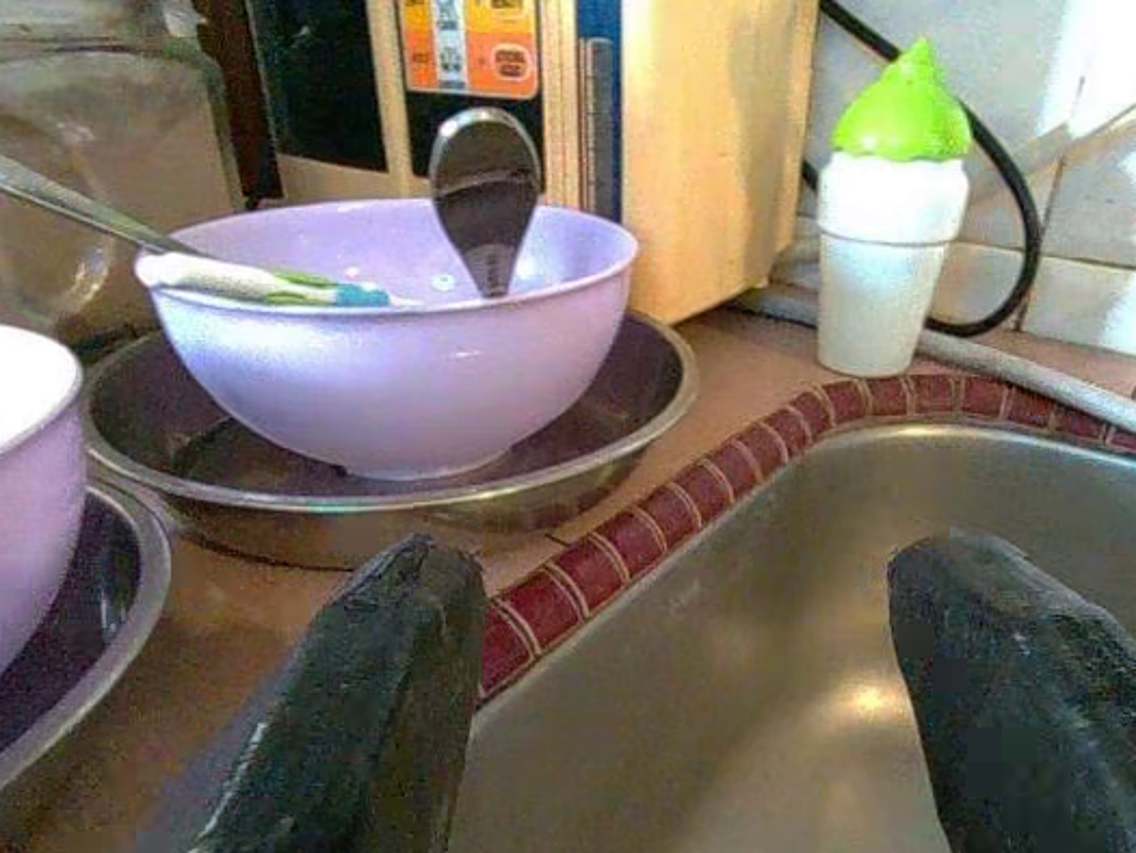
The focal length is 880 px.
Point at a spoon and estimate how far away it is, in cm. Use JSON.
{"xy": [483, 191], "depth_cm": 24.6}
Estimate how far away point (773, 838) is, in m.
0.336
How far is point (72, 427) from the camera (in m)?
0.152
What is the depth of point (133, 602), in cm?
15.6
